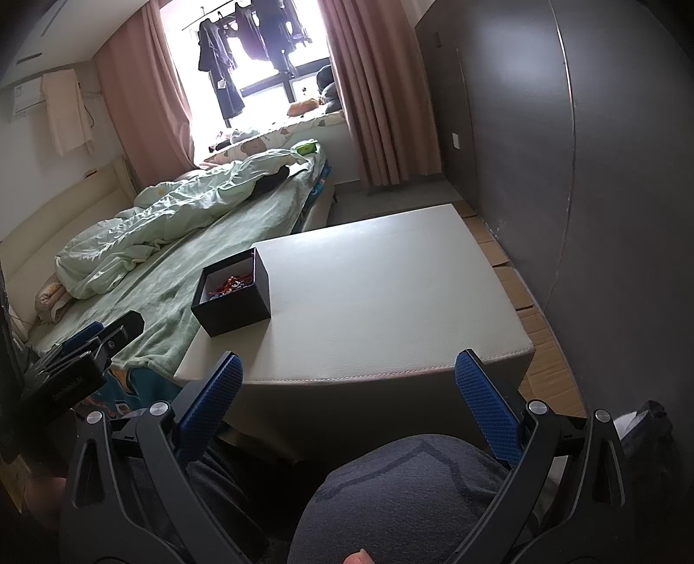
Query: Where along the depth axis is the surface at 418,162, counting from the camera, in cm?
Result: About 174.1 cm.
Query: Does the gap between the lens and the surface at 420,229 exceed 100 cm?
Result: No.
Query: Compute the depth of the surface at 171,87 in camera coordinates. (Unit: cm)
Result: About 134.9 cm.
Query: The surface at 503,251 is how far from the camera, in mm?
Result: About 1019 mm.
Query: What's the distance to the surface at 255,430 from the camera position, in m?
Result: About 0.348 m.
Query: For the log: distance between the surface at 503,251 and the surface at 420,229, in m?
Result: About 0.789 m.
